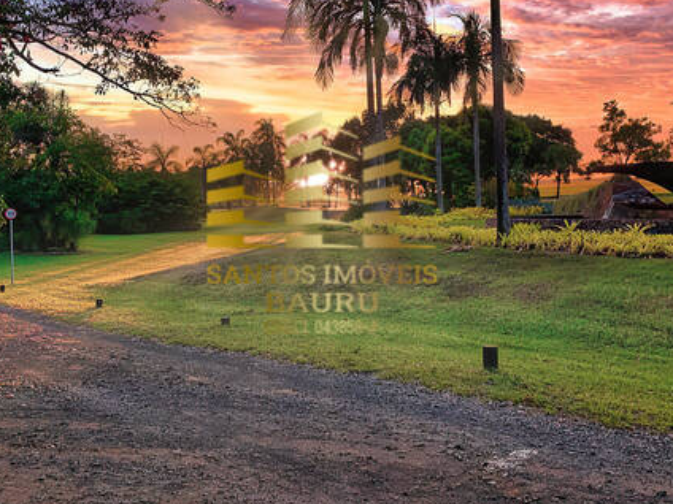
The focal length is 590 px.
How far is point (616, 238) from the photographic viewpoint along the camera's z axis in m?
15.2

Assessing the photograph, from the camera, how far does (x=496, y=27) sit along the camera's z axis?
16231 mm

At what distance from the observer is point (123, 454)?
18.6 ft

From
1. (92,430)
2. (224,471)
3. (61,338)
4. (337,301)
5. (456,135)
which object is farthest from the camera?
(456,135)

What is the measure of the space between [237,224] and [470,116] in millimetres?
22596

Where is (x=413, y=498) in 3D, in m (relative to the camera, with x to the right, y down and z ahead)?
(0.61, 1.95, 4.79)

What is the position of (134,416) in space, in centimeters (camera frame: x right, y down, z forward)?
(-233, 188, 679)

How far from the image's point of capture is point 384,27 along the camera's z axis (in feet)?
71.3

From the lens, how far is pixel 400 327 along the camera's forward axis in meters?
12.3

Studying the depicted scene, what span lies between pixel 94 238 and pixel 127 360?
4110 cm

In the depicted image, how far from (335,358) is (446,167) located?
45373 millimetres

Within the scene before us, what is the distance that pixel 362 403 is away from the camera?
7247mm

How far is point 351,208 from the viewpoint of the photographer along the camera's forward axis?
3232cm

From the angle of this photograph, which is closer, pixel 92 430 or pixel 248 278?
pixel 92 430

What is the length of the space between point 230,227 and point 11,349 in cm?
3759

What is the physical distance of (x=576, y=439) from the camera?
19.8 ft

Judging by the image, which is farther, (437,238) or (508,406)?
(437,238)

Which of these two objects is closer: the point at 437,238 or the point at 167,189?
the point at 437,238

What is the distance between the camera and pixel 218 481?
508 cm

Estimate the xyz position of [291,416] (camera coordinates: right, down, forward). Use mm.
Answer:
(-519, 1859, 6770)

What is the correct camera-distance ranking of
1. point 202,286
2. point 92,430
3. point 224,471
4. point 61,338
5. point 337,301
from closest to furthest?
point 224,471
point 92,430
point 61,338
point 337,301
point 202,286

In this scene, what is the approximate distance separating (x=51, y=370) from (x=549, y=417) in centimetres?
723

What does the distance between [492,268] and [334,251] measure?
7143 millimetres
